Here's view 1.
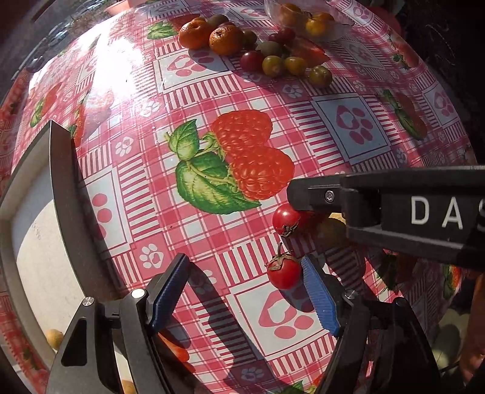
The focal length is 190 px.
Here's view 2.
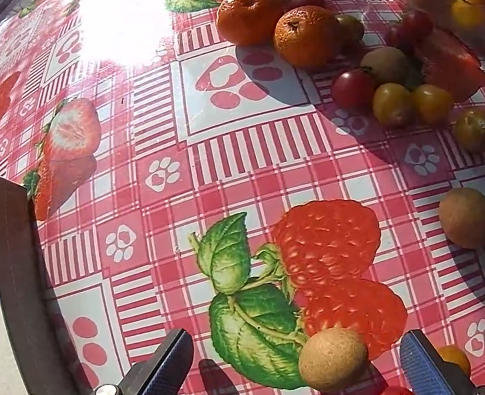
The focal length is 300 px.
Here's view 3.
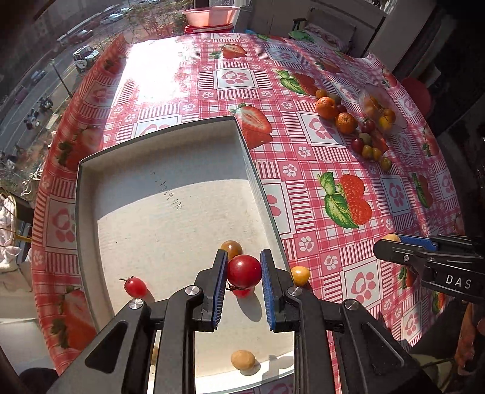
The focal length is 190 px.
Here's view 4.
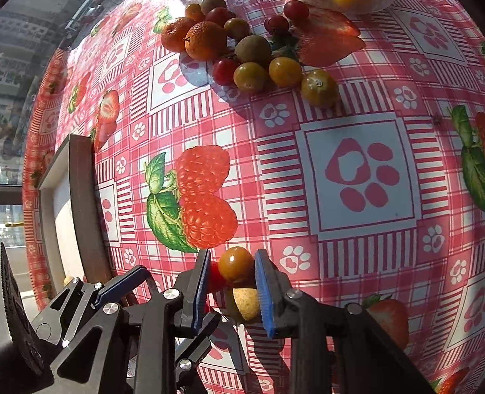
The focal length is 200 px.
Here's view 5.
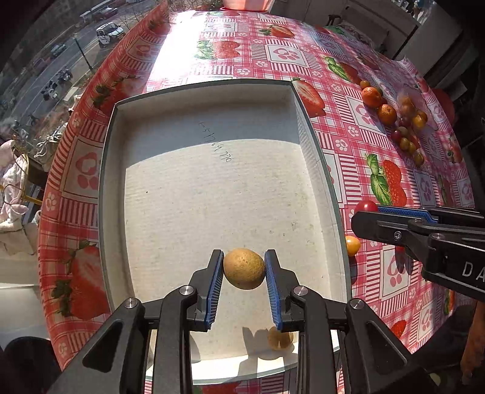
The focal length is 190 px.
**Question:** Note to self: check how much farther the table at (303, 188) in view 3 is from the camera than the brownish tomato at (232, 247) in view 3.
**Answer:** Around 51 millimetres deeper.

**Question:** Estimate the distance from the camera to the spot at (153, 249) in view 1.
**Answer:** It's roughly 117 millimetres from the lens.

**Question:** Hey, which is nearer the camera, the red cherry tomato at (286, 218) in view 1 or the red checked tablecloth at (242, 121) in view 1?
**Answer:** The red cherry tomato is closest.

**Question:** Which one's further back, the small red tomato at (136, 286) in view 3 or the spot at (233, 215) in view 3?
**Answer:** The spot at (233, 215) in view 3 is further.

